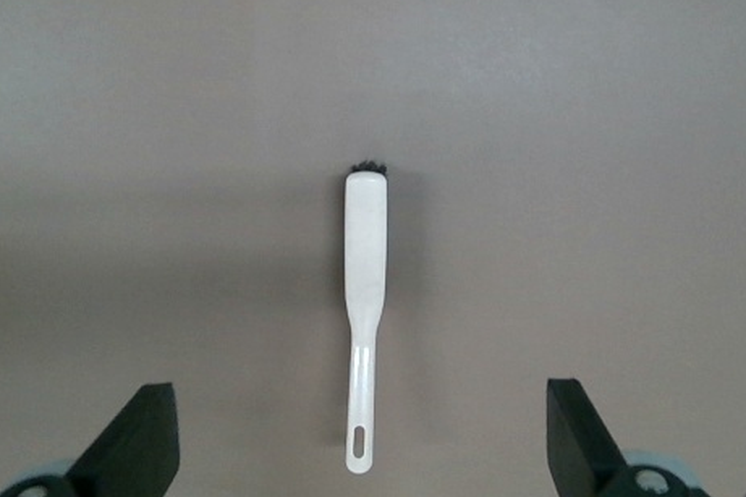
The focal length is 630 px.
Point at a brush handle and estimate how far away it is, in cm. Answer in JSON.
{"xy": [361, 358], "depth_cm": 58.4}
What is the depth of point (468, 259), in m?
0.640
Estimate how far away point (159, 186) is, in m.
0.632
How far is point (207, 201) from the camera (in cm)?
63.4
